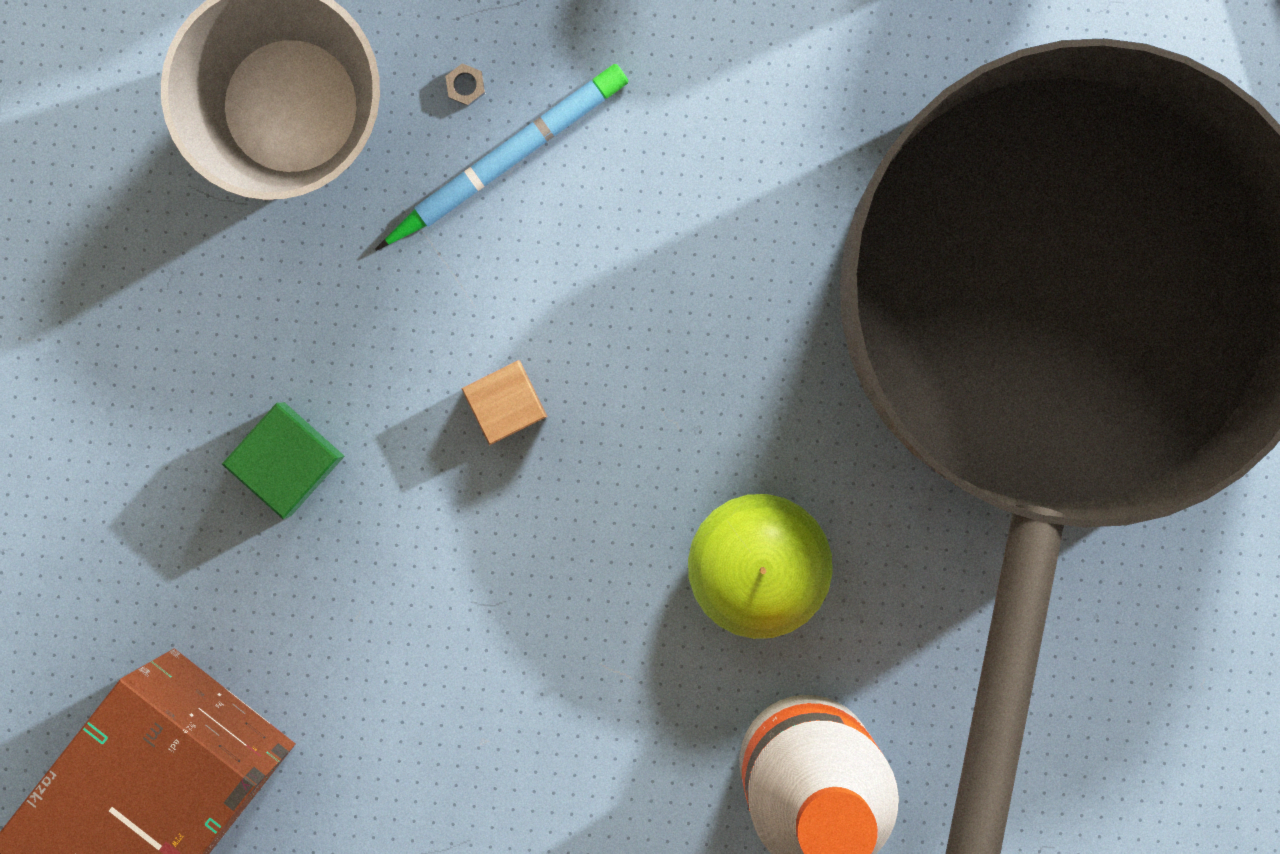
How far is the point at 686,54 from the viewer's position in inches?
58.05

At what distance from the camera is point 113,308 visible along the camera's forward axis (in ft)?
4.842

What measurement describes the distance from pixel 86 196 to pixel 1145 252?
18.47 inches

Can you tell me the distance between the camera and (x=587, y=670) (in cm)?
147.8

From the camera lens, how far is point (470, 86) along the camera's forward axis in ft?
4.838

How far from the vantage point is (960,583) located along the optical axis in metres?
1.477

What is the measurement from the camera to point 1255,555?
1477 mm

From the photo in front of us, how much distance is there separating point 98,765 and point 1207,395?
511 mm

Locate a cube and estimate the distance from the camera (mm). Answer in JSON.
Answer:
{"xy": [504, 402], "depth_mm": 1449}

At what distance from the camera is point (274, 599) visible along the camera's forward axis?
1.477m

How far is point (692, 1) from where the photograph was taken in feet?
4.836

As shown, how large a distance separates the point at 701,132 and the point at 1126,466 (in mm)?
239

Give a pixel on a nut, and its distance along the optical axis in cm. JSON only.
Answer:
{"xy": [460, 72], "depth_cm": 146.6}

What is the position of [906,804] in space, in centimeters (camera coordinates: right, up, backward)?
(11.8, -16.8, -147.9)

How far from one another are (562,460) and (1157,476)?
10.37 inches

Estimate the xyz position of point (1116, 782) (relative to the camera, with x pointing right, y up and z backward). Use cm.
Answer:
(21.2, -15.8, -147.8)
